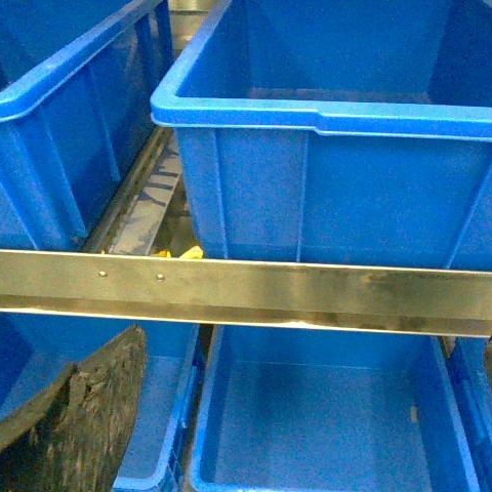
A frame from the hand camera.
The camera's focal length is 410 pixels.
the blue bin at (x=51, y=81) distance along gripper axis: 274 millimeters
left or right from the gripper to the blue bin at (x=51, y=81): left
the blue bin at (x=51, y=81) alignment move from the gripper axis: 186 millimeters left, 25 millimeters up
